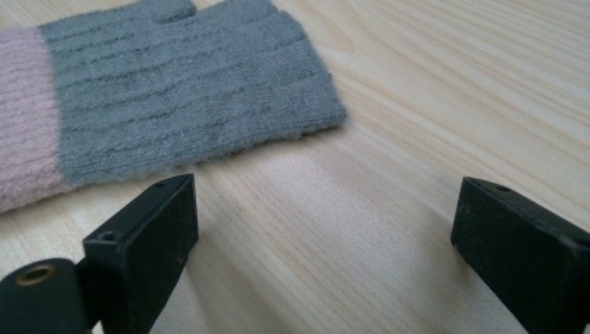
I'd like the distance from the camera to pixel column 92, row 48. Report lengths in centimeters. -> 12.7 cm
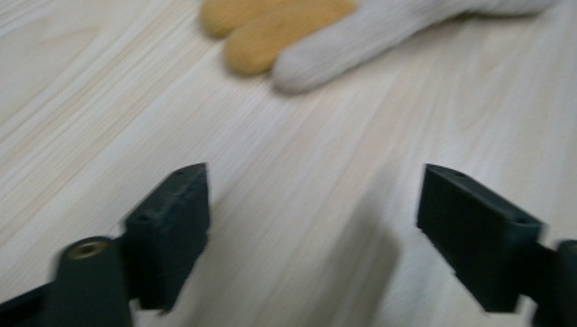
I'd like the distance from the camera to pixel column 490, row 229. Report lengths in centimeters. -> 6.5 cm
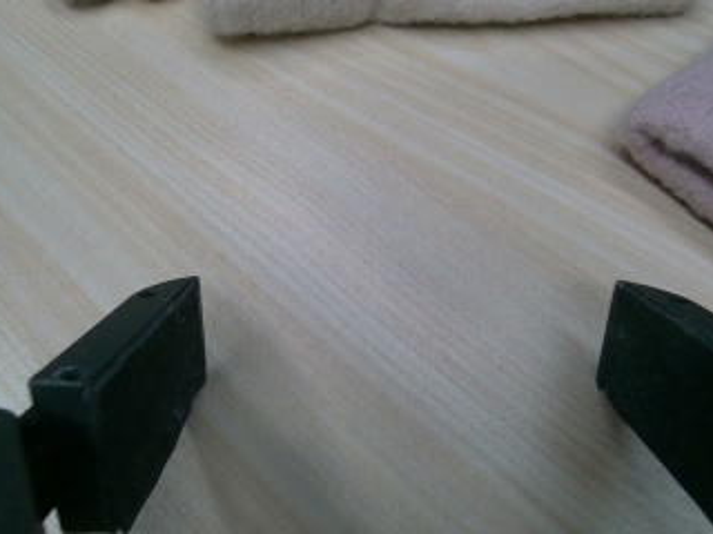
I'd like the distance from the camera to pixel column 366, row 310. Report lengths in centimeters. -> 10.8 cm
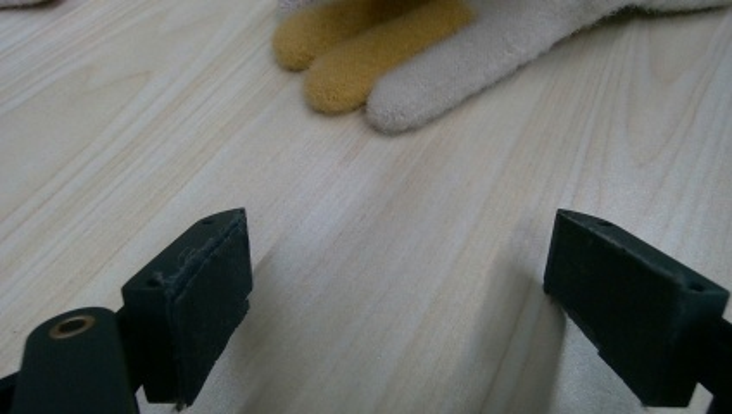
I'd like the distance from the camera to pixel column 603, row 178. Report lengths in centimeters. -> 11.9 cm
